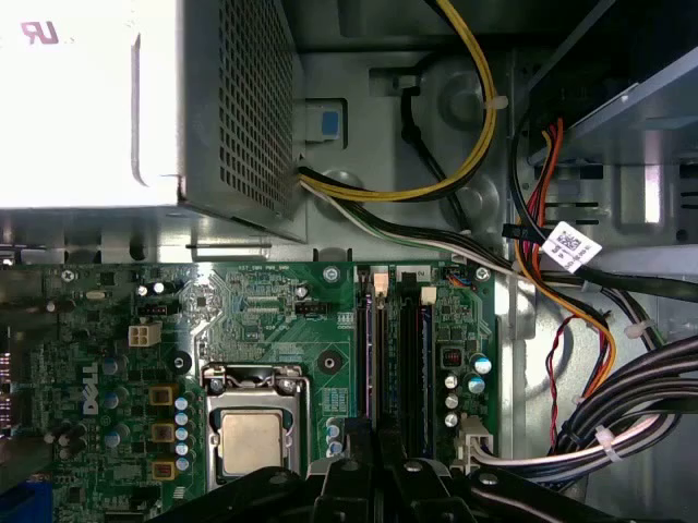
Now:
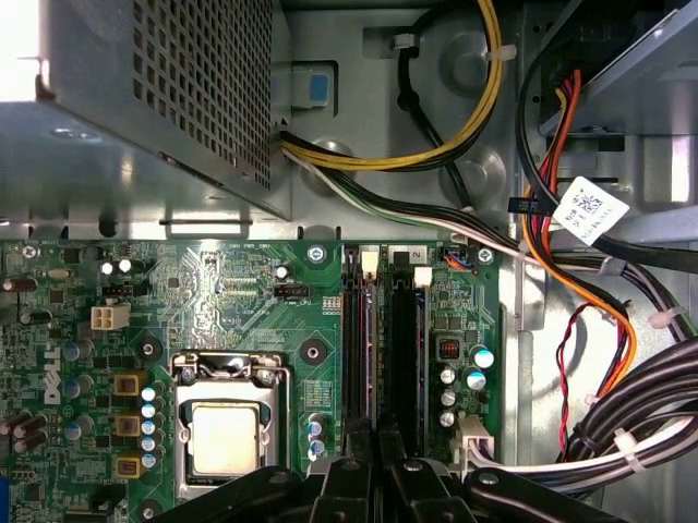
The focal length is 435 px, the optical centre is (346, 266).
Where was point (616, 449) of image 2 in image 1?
[597, 443]
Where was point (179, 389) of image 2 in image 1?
[208, 398]
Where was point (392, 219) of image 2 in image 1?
[398, 242]
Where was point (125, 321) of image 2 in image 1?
[158, 338]
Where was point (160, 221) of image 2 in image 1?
[186, 245]
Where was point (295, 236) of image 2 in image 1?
[310, 258]
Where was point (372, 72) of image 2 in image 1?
[378, 108]
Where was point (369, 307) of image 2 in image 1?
[379, 322]
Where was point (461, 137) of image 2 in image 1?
[461, 173]
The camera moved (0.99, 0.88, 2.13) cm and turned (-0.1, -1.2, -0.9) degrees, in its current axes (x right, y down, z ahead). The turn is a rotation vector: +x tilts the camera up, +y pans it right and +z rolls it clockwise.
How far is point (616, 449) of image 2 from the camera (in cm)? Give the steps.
Same point in image 1: (597, 443)
Lens distortion: small
Corrected for the turn = (597, 443) rotated by (0.1, 1.2, 0.9) degrees = (606, 448)
Disparity in x = 606 - 616 = -10 px
Pixels from centre = 606 - 346 = 260 px
Depth = (focal length · move right - pixels from centre · move ahead) / disparity = (435 · 0.99 - 260 · 2.13) / (-10) = (430.65 - 553.8) / (-10) = -123.15 / (-10) = 12.3 cm
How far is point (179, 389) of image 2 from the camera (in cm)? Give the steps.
Same point in image 1: (208, 398)
Lens distortion: small
Corrected for the turn = (208, 398) rotated by (0.1, 1.2, 0.9) degrees = (216, 394)
Disparity in x = 216 - 179 = 37 px
Pixels from centre = 216 - 346 = -130 px
Depth = (focal length · move right - pixels from centre · move ahead) / disparity = (435 · 0.99 - (-130) · 2.13) / 37 = (430.65 - (-276.9)) / 37 = 707.55 / 37 = 19.1 cm
